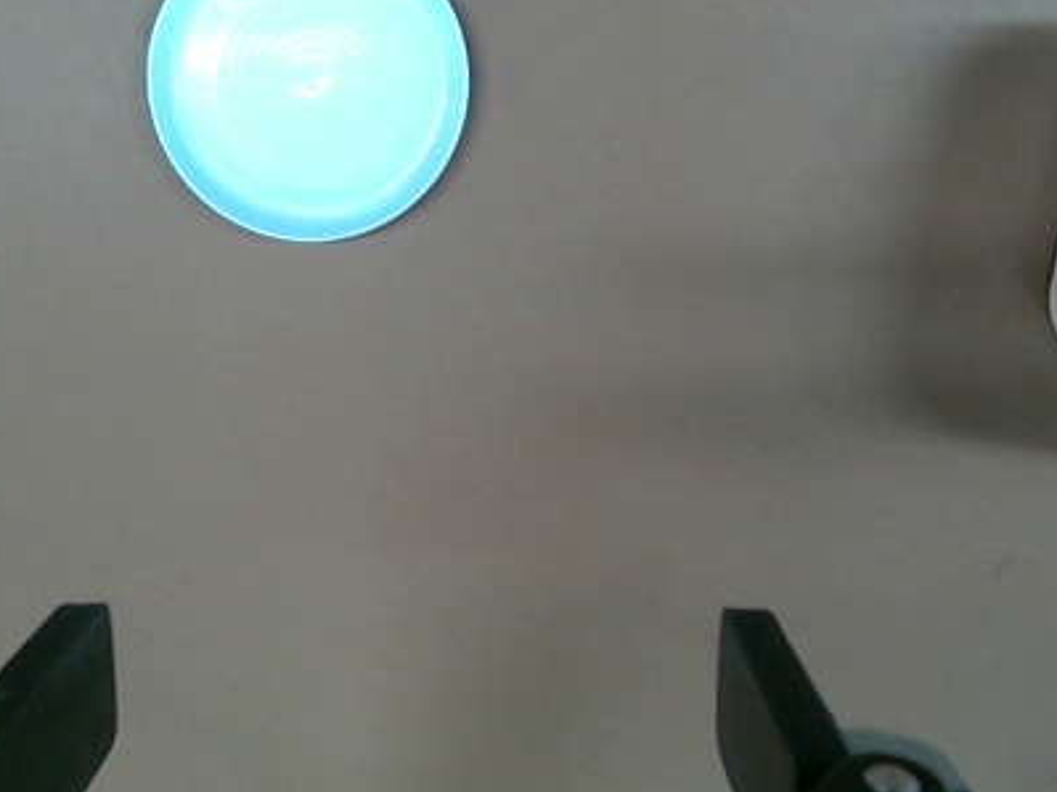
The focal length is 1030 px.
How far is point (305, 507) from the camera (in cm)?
64.6
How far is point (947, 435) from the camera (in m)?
0.642
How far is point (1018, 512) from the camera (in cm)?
64.9
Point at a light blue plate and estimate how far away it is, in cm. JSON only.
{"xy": [308, 80], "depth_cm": 60.4}
